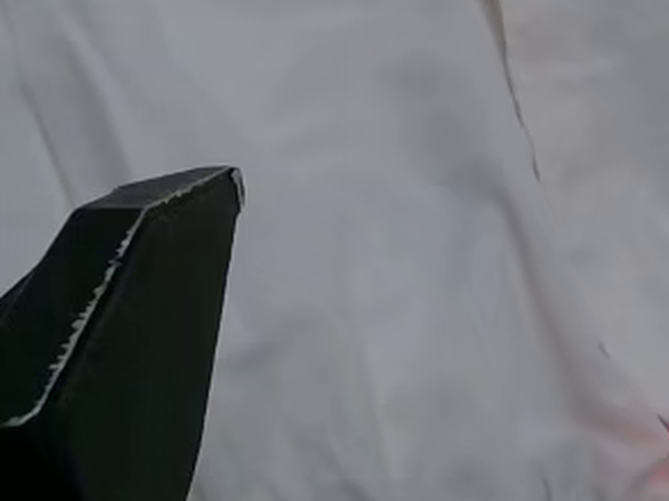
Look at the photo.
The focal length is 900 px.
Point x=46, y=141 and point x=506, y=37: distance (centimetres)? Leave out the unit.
15.2
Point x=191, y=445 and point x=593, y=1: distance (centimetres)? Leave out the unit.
27.0
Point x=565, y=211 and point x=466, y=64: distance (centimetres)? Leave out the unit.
5.7
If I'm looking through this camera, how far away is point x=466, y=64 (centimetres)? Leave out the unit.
28.1
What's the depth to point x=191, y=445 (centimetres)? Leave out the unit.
8.7
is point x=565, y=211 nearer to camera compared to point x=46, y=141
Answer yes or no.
No.
